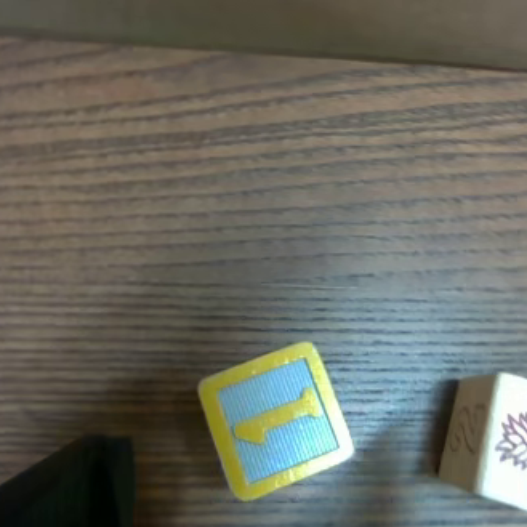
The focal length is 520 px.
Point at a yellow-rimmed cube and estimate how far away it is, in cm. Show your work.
Position in the image: (282, 438)
Opposite edges: (215, 443), (335, 398)
Span in pixels = sqrt((335 - 215)**2 + (443 - 398)**2) = 128 px
Actual span ~ 3.0 cm
Distance = focal length * actual span / span in pixels = 520 * 3.0 / 128 = 12.2 cm
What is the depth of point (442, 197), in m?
0.17
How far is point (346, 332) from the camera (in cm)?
16.1
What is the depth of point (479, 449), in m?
0.13
